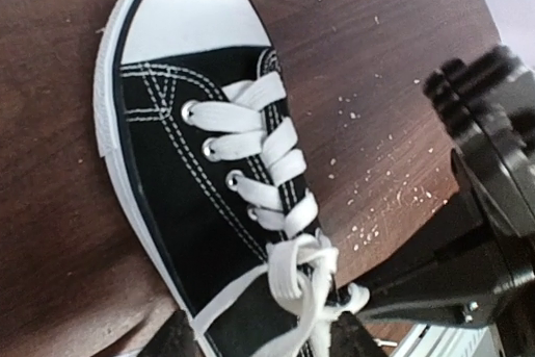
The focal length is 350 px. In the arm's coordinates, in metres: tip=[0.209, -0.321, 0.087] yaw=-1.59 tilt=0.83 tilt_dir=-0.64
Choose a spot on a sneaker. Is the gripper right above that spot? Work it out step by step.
Sneaker: at (177, 199)
Going straight down, the gripper lands at: (195, 297)
Offset right in the picture ≈ -0.010 m
Offset up in the picture ≈ 0.041 m
Picture right, in the arm's axes = (cos(yaw), sin(yaw)) = (cos(-1.59), sin(-1.59)) = (-0.019, -1.000)
Picture up, in the arm's axes = (-sin(yaw), cos(yaw)) = (1.000, -0.019)
Move = offset right · picture right + offset up · picture up = -0.010 · (-0.019, -1.000) + 0.041 · (1.000, -0.019) = (0.041, 0.009) m
Goal = tip + move = (0.209, -0.321) + (0.041, 0.009) = (0.250, -0.312) m
Distance to move = √(0.041² + 0.009²) = 0.042 m
Lined up (within 0.02 m)? 0.042 ≥ 0.02, so no
